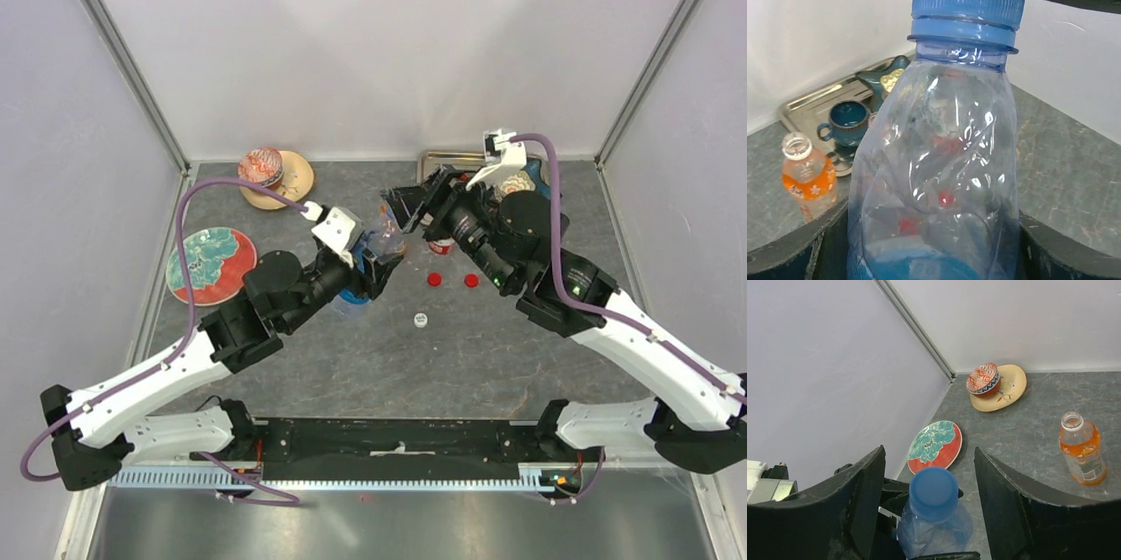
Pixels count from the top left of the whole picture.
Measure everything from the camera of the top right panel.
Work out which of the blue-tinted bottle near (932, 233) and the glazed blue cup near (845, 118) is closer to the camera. The blue-tinted bottle is closer to the camera.
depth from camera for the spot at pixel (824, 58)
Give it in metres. Its depth is about 0.731 m.
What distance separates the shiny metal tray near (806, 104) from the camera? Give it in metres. Approximately 0.720 m.
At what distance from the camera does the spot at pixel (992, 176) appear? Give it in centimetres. About 9.1 cm from the camera.
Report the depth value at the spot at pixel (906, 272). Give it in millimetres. I'd estimate 85 mm.
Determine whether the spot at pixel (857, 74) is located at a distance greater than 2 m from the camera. Nope.
